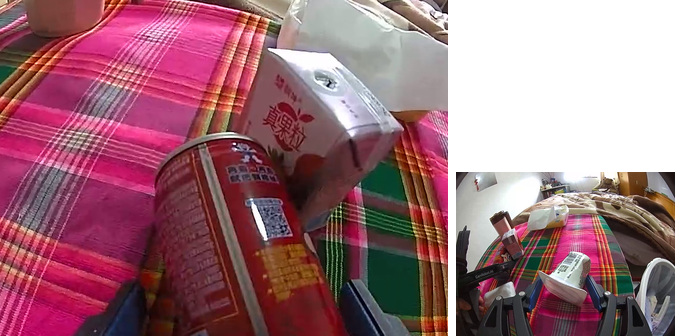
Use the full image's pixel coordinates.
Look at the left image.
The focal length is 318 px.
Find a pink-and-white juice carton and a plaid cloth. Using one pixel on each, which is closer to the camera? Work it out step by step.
Pink-and-white juice carton: at (313, 124), depth: about 9.8 cm
Plaid cloth: at (15, 155), depth: about 13.5 cm
Depths: 9.8 < 13.5
Answer: pink-and-white juice carton
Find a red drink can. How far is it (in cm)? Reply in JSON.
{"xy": [246, 258], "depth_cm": 8.5}
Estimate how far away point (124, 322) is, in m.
0.09
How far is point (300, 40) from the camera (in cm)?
18.9
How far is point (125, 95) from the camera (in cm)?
17.8
